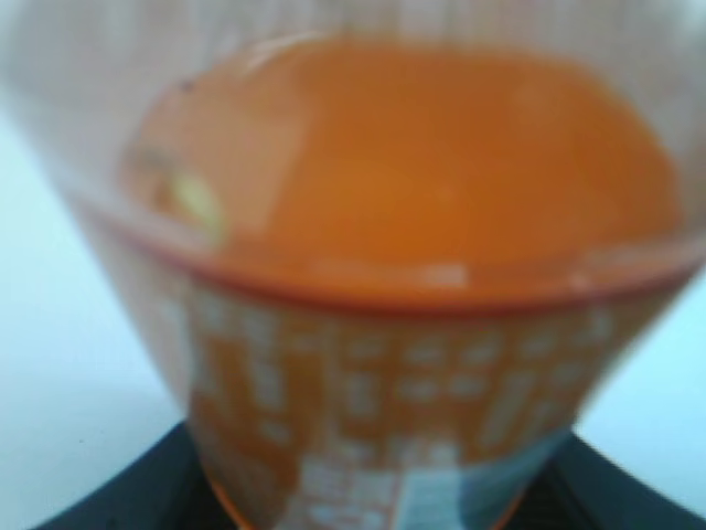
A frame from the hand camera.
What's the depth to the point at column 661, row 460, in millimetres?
Somewhere near 169 millimetres.
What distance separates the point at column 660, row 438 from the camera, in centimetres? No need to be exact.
Approximately 17 centimetres.
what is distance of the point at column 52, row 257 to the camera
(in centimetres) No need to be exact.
It's about 23 centimetres away.
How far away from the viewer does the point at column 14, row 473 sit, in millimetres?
Looks like 168 millimetres.
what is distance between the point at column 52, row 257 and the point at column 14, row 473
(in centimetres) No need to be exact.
Around 9 centimetres.
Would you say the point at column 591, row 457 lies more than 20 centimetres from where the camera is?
no
